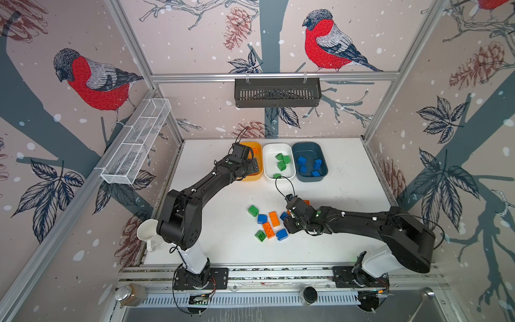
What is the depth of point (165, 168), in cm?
113.3
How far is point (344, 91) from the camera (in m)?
1.033
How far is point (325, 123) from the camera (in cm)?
120.9
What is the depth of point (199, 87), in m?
1.022
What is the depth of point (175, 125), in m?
1.177
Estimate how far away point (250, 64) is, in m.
0.936
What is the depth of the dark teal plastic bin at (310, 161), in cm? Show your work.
Endpoints: (294, 164), (325, 158)
Real size ≈ 17.0 cm
Apparent size = √((325 − 294)² + (164 − 158)²) = 32 px
Focal length ≈ 190 px
Distance = focal length × real size ÷ apparent size = 190 × 17.0 ÷ 32 = 100.9 cm
